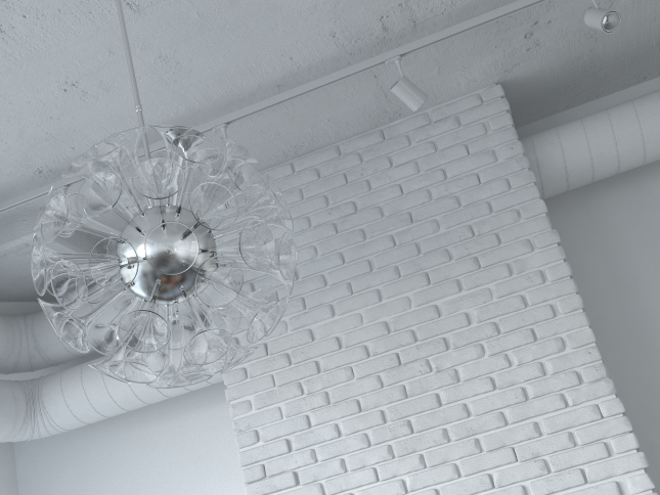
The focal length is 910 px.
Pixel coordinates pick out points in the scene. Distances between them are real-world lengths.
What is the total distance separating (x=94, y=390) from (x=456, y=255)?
1.95m

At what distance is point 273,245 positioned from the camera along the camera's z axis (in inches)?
69.9

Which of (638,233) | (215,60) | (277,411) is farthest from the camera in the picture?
(638,233)

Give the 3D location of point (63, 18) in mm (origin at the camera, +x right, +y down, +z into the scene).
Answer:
(-922, -792, 3075)

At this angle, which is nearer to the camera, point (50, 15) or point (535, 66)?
point (50, 15)

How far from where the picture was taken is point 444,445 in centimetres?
393

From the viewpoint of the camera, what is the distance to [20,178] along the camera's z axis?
4010mm

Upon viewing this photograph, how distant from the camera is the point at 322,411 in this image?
410 centimetres

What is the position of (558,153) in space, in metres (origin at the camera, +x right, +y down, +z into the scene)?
(1.06, -0.44, 4.24)

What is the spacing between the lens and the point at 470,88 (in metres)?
4.30

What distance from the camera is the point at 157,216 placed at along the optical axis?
185 cm

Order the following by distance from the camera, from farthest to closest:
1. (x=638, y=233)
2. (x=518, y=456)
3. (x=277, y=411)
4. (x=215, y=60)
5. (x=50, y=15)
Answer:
(x=638, y=233), (x=277, y=411), (x=518, y=456), (x=215, y=60), (x=50, y=15)

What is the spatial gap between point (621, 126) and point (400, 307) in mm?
1310

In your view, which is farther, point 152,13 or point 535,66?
point 535,66

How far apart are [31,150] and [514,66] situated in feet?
7.25

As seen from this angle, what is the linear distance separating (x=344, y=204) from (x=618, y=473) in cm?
167

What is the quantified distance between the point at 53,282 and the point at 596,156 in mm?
3087

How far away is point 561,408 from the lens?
382 centimetres

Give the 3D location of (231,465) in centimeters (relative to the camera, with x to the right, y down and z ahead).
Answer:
(-51, 114, 478)

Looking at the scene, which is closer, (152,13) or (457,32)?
(152,13)

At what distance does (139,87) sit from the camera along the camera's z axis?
3.58 m

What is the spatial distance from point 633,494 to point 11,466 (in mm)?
3316

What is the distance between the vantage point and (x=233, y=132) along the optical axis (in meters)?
4.11
